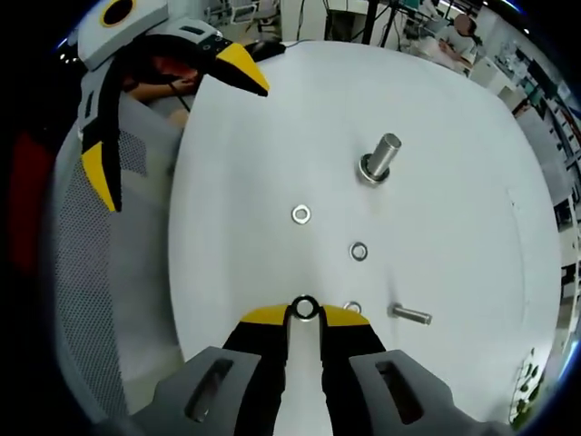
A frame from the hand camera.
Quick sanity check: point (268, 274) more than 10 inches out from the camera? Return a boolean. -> False
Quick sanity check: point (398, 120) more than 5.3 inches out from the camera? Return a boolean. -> True
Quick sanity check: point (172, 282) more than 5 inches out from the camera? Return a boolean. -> True
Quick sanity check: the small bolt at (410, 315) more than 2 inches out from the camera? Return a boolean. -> True
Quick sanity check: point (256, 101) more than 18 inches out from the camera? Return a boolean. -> False
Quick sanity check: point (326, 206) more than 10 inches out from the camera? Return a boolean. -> False
